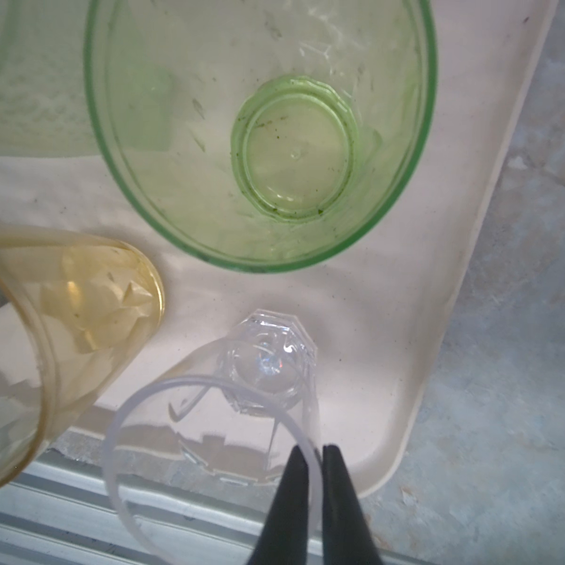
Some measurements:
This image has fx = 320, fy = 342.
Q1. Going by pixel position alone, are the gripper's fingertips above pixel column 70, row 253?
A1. no

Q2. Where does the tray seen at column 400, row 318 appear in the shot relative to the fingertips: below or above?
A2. above

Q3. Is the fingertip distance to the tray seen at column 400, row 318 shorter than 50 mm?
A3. no

